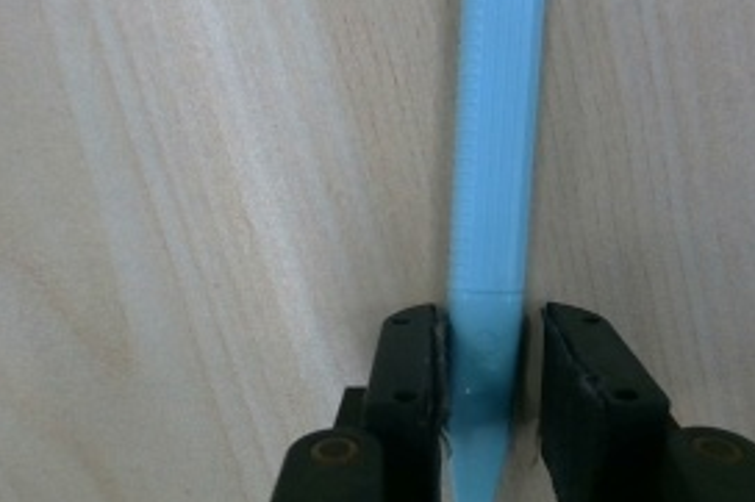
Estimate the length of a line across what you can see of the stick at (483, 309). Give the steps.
Physical size ≈ 1.1 cm
Edges: (447, 307), (522, 312)
Apparent size = √((522 − 447)² + (312 − 307)²) = 75 px
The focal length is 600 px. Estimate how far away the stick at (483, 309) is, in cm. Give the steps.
Distance from the camera = focal length × physical size / apparent size = 600 × 1.1 / 75 = 8.8 cm
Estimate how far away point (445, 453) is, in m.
0.099
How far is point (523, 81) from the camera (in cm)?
9.6
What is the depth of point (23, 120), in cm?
10.0
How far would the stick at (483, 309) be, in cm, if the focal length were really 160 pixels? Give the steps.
Distance from the camera = focal length × physical size / apparent size = 160 × 1.1 / 75 = 2.3 cm
